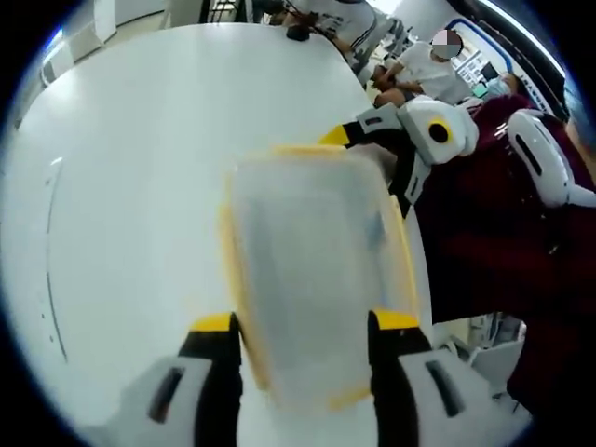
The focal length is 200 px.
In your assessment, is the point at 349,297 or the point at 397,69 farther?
the point at 397,69

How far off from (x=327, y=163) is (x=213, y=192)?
146mm

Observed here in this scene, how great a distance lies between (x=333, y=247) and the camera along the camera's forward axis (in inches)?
8.64

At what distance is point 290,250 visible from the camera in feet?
0.661

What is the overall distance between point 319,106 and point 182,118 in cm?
20.9

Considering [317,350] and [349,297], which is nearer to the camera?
[317,350]

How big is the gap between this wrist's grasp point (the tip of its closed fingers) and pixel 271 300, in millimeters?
69

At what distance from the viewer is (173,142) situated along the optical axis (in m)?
0.184

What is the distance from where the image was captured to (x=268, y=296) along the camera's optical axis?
182 millimetres

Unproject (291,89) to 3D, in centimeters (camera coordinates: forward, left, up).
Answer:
(26.8, 1.8, 21.7)

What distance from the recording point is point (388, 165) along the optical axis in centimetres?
29.2

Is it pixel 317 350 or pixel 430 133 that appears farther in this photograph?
pixel 317 350

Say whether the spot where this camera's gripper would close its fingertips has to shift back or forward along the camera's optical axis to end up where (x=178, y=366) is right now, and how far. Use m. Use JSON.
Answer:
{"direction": "back", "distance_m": 0.079}

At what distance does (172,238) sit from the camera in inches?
6.41

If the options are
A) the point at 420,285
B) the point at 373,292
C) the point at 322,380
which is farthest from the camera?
the point at 420,285

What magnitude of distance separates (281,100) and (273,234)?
0.204 metres

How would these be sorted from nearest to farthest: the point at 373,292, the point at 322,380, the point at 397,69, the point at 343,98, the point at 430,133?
the point at 430,133
the point at 322,380
the point at 373,292
the point at 343,98
the point at 397,69

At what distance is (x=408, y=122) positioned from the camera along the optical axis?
0.536 ft

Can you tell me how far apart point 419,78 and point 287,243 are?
1.494 meters

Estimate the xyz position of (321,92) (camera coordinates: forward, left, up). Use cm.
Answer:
(29.0, -3.5, 22.9)

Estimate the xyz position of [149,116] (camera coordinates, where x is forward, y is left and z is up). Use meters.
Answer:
(0.178, 0.209, 0.145)

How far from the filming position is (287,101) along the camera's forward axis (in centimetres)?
25.6

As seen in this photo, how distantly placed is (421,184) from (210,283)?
25.0 cm

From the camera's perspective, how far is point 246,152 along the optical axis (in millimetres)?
213

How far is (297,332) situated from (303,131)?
24.8cm

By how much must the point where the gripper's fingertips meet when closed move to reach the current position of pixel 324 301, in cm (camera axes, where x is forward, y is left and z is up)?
(7.5, -2.7, -3.5)

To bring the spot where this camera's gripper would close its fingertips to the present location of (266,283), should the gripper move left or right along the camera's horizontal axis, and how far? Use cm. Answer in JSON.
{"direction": "left", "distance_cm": 3.2}
